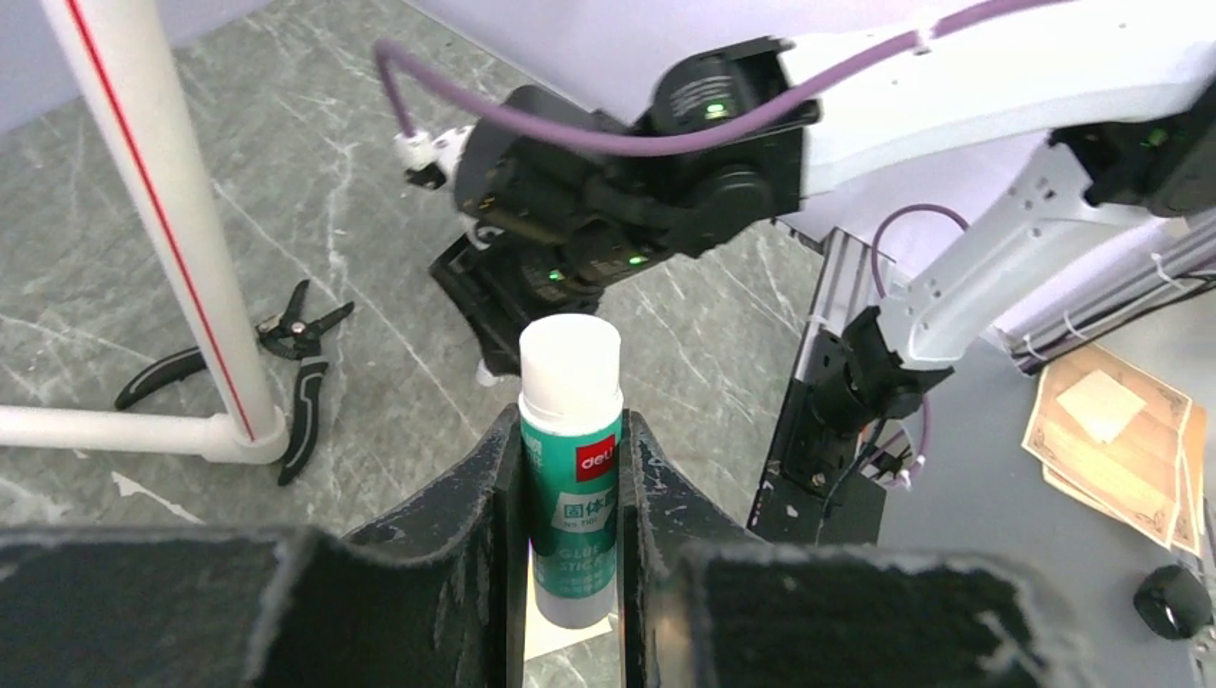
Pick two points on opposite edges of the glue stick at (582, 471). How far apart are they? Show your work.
Actual size ≈ 1.4 cm
Opposite edges: (529, 471), (617, 471)
Size in the image = 617 - 529 = 88 px
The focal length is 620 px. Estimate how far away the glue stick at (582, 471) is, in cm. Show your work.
Distance = focal length * actual size / size in the image = 620 * 1.4 / 88 = 9.9 cm
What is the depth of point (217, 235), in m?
0.244
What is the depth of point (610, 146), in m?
0.280
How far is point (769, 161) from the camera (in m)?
0.284
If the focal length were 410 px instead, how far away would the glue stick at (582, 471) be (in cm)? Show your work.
Distance = focal length * actual size / size in the image = 410 * 1.4 / 88 = 6.5 cm
